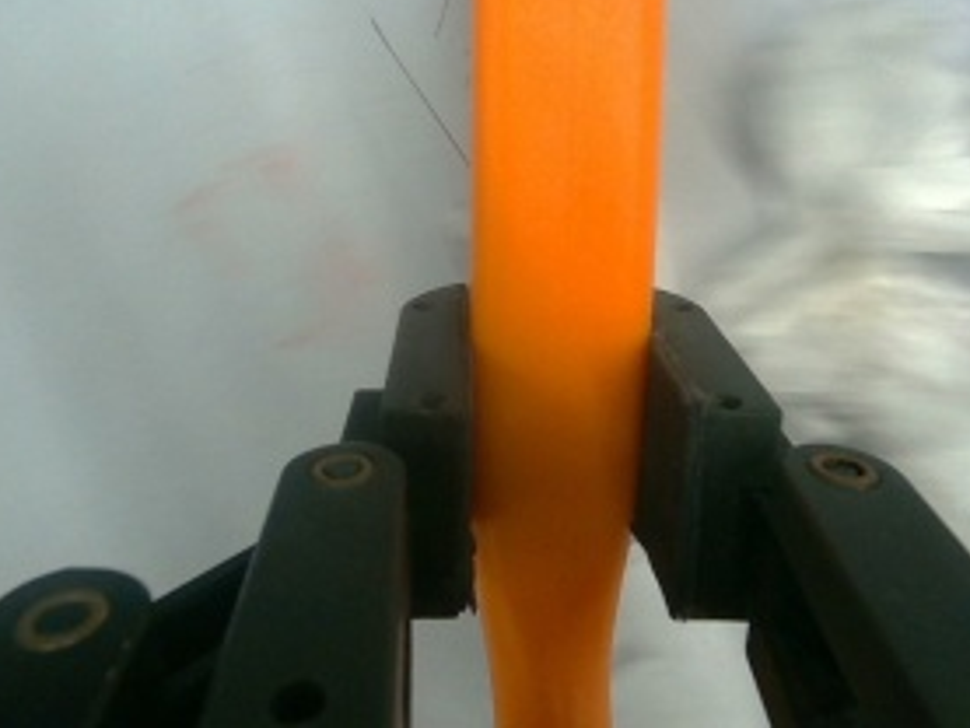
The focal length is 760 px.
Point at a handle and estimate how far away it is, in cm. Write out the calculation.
Position in the image: (569, 239)
Opposite edges: (470, 306), (649, 308)
Size in the image = √((649 - 470)² + (308 - 306)²) = 179 px
Actual size ≈ 2.1 cm
Distance from the camera = focal length · actual size / size in the image = 760 · 2.1 / 179 = 8.9 cm
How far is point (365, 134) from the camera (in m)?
0.176
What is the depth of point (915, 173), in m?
0.160
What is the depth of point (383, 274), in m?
0.168
